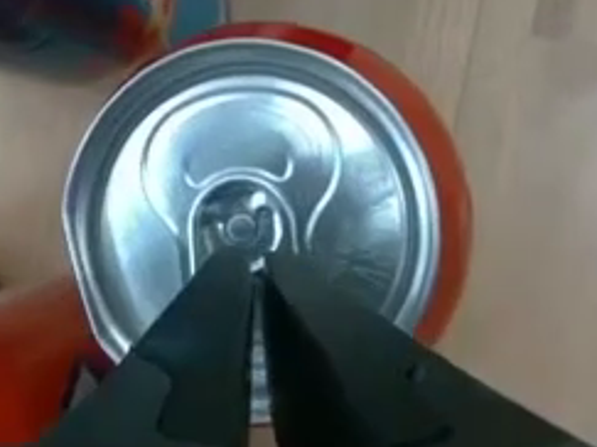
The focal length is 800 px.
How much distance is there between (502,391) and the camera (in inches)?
10.82

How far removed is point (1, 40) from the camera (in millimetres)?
127

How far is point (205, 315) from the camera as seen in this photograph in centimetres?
8.3

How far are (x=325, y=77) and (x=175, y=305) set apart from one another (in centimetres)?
5.2

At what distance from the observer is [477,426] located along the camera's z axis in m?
0.07

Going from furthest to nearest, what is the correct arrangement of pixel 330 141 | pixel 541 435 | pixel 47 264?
1. pixel 47 264
2. pixel 330 141
3. pixel 541 435

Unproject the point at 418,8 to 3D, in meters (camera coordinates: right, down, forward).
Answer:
(0.034, -0.062, 0.229)

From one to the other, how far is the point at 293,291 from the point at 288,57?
0.05 m

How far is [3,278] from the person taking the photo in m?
0.24

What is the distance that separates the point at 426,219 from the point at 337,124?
0.77 inches

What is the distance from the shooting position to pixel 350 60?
12.3 centimetres

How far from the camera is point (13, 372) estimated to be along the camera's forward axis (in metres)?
0.14

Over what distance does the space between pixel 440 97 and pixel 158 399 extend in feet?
0.59

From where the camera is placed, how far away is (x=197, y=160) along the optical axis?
0.13 meters

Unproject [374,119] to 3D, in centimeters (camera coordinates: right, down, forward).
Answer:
(1.1, -1.6, 12.3)

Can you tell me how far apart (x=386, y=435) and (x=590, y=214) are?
22.3cm

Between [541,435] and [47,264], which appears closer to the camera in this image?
[541,435]

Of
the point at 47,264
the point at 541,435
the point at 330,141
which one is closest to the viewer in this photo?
the point at 541,435

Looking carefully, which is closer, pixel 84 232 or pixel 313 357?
pixel 313 357

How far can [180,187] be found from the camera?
0.13 metres

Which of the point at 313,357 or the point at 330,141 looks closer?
the point at 313,357

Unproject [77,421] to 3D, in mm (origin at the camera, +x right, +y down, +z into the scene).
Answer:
(-17, 15, 62)
